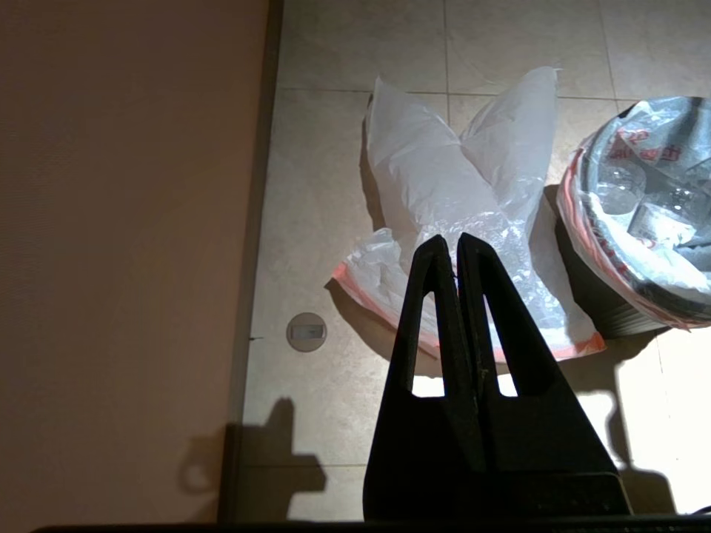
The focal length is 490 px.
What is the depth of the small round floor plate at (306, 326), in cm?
74.7
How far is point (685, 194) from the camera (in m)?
0.644
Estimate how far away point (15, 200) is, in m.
0.272
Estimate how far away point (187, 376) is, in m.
0.520
